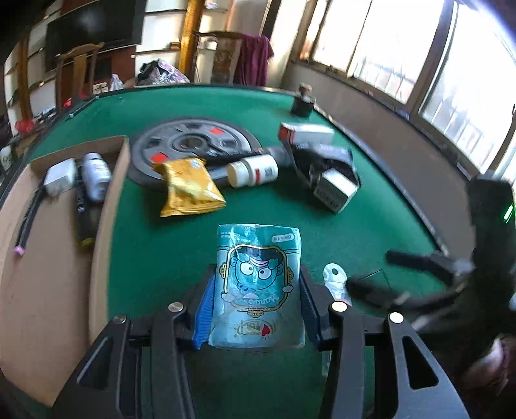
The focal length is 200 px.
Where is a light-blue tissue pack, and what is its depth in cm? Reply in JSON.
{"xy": [258, 251], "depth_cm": 10.5}
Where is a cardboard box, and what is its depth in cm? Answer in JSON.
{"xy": [111, 206], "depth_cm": 15.6}
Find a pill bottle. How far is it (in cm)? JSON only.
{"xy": [253, 169], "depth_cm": 22.6}
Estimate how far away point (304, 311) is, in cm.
8.5
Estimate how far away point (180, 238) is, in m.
0.180
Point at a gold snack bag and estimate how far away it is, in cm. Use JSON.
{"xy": [189, 189], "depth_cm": 19.0}
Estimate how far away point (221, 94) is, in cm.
49.8
